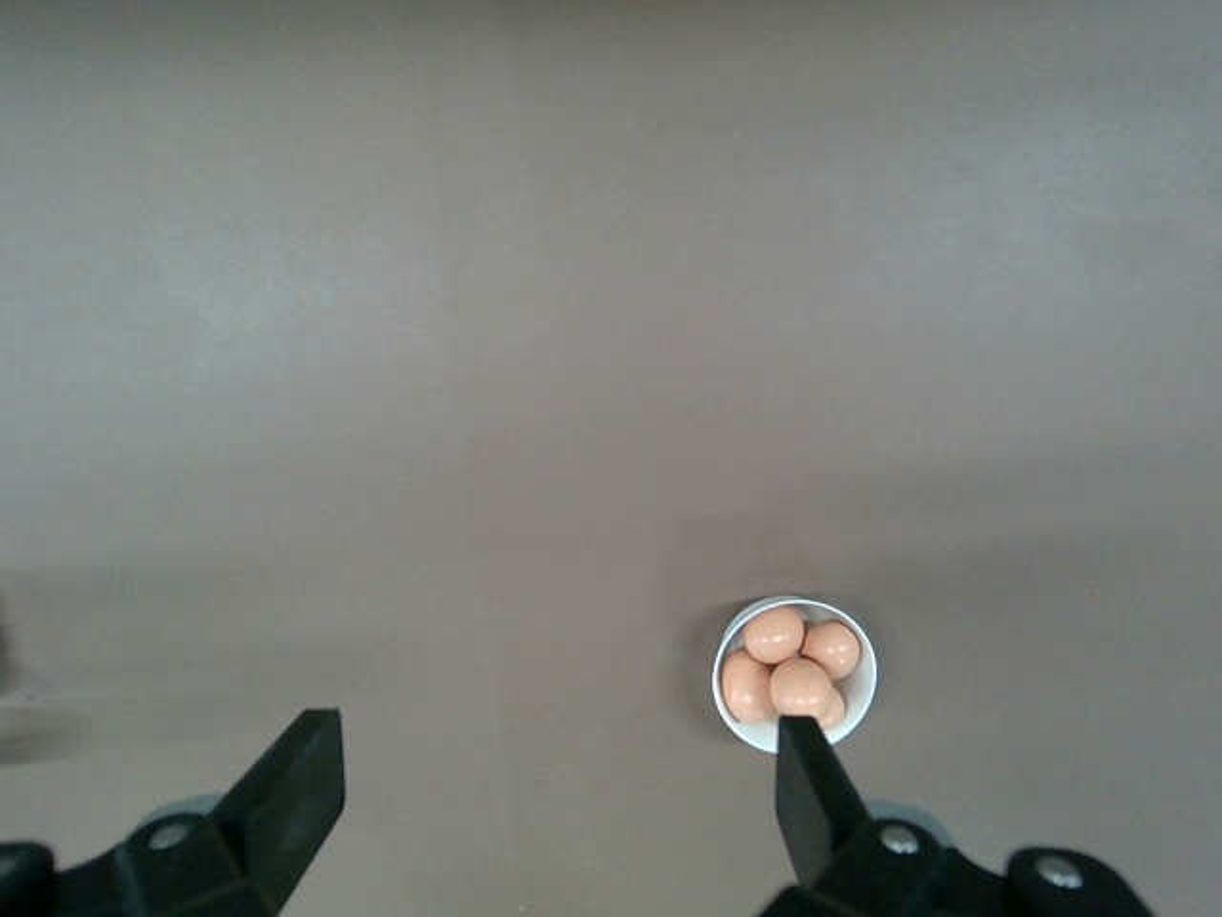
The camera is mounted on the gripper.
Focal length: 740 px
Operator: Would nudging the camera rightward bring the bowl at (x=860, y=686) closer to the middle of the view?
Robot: yes
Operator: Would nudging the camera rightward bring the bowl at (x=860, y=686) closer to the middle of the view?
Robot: yes
